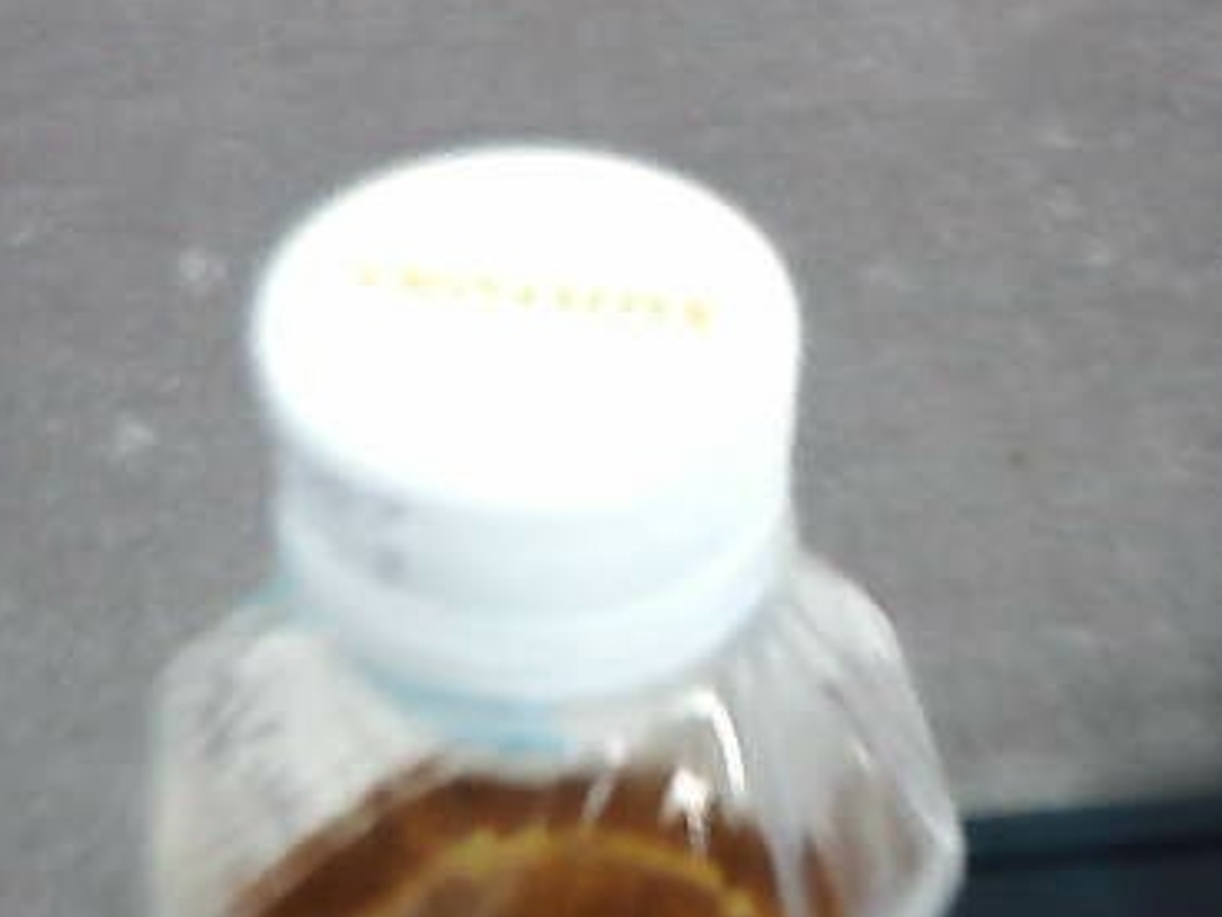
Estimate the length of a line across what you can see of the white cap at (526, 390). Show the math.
Real size ~ 3.8 cm
Edges: (526, 147), (526, 709)
Apparent size = 709 - 147 = 562 px
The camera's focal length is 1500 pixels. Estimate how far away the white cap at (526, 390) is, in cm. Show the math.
Distance = focal length * real size / apparent size = 1500 * 3.8 / 562 = 10.1 cm
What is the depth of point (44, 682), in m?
0.34
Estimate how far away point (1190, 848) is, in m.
0.31
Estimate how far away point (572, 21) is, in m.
0.53
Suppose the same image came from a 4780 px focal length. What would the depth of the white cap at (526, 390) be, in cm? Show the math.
Distance = focal length * real size / apparent size = 4780 * 3.8 / 562 = 32.3 cm
